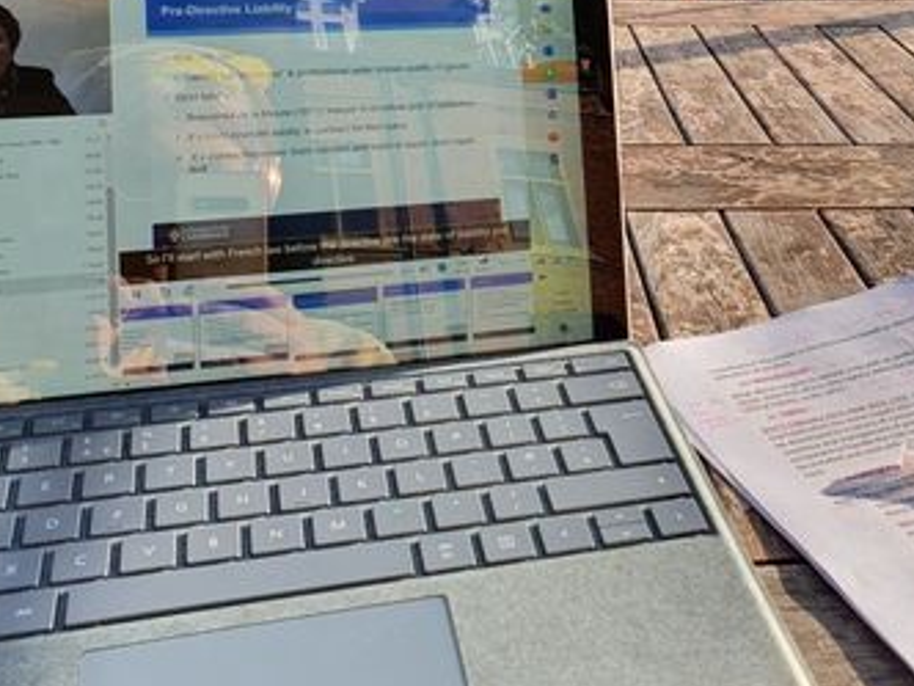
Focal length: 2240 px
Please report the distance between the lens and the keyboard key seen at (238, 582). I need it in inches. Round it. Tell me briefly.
The depth of the keyboard key seen at (238, 582) is 23 in.
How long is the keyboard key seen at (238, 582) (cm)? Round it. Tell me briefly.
The actual length of the keyboard key seen at (238, 582) is close to 9 cm.
